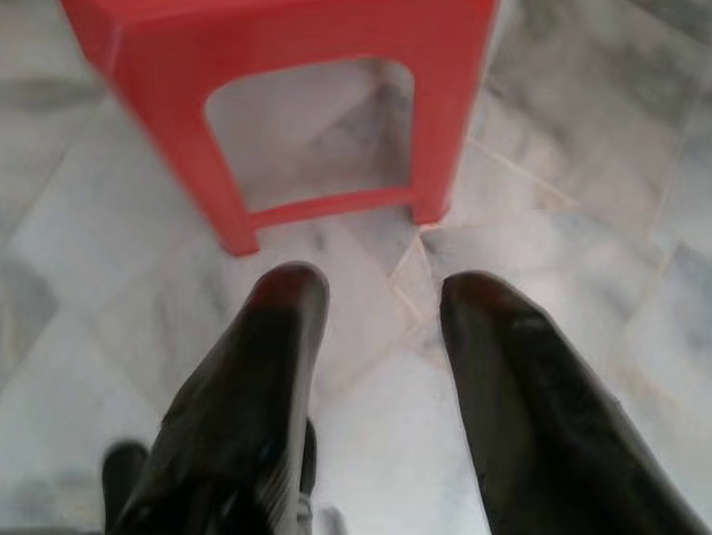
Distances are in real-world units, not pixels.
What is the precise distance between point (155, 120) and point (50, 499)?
1.957 ft

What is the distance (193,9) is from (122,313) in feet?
1.767

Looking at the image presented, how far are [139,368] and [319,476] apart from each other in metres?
0.298

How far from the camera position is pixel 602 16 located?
790 mm

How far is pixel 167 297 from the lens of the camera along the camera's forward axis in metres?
0.682

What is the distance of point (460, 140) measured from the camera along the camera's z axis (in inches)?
18.28

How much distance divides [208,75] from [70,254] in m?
0.539

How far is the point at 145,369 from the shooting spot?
0.667m

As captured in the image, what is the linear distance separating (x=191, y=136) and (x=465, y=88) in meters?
0.215

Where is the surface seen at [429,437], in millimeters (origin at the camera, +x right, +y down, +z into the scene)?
(102, 237, 649)

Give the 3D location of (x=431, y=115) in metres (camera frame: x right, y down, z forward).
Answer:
(0.063, -0.126, 0.381)

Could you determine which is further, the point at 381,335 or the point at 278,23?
the point at 381,335

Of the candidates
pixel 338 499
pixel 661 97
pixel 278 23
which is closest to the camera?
pixel 278 23

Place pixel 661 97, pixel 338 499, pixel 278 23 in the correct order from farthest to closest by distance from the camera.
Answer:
pixel 661 97
pixel 338 499
pixel 278 23

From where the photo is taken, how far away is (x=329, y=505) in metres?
0.637

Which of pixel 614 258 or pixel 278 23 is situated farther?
pixel 614 258

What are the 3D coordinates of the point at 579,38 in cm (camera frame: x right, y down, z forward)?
(37.7, -38.7, 77.3)

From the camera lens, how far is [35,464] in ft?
2.129

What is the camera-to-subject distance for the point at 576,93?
745 millimetres

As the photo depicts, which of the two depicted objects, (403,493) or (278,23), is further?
(403,493)

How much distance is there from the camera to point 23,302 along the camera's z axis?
68.5 centimetres

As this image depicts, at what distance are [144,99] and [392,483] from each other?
562 millimetres

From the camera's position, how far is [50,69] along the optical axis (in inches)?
32.11
